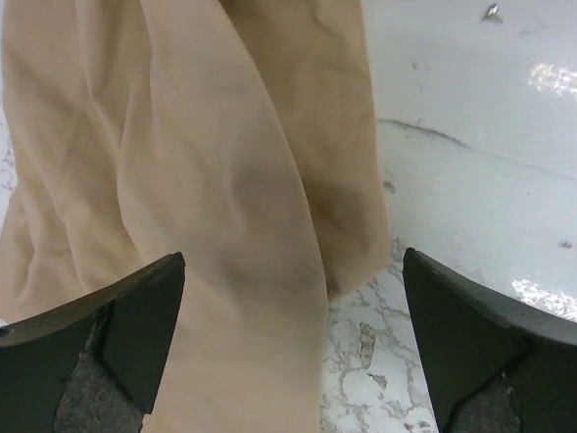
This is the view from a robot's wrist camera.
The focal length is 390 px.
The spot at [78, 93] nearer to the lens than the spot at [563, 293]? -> No.
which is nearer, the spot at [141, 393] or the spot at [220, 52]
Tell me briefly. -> the spot at [141, 393]
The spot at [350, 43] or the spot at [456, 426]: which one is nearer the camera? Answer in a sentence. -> The spot at [456, 426] is nearer.
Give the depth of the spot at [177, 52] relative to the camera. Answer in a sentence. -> I'd estimate 19.4cm.
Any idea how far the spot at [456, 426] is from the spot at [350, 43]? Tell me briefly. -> Roughly 16.1cm in a straight line.
